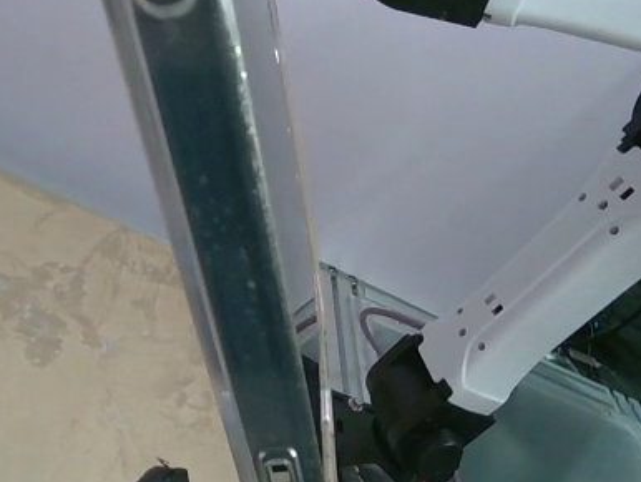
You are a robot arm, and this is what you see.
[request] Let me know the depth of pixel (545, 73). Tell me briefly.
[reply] Looks like 70.6 centimetres.
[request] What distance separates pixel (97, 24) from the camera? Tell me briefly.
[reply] Around 63.3 centimetres.
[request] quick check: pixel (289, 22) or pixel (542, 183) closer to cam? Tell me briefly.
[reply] The closer one is pixel (289, 22).
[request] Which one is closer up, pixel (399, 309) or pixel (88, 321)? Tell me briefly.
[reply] Looks like pixel (88, 321).
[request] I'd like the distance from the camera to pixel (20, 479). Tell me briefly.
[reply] 39.3 centimetres, roughly.
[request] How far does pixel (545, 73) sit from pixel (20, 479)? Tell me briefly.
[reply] Roughly 62.0 centimetres.
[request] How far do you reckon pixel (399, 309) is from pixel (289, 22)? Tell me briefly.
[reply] I get 38.1 centimetres.
